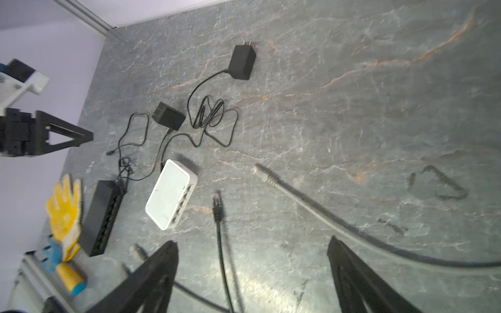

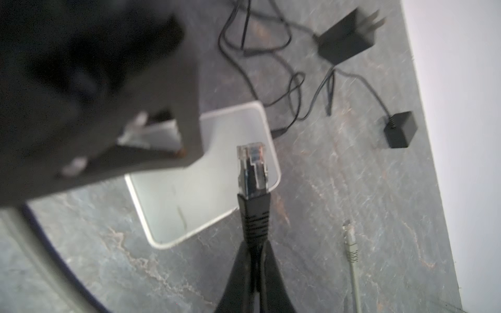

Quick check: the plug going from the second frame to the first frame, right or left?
left
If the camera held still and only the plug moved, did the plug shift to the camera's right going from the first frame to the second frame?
yes
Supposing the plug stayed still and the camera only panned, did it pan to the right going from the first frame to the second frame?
no
